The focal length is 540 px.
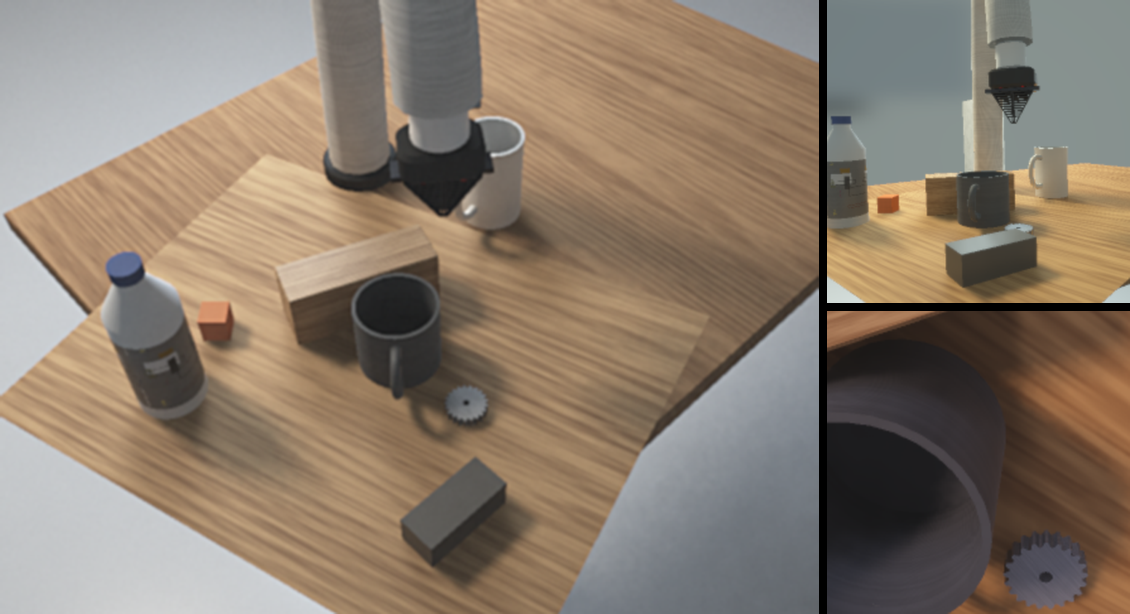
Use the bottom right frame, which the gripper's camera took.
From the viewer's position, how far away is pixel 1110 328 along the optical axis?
0.210 metres

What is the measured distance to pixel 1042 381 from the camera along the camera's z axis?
22.3cm

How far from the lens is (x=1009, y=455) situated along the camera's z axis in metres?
0.241

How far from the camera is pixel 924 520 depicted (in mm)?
249

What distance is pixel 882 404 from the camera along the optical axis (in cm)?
16.3

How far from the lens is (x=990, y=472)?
18.2cm
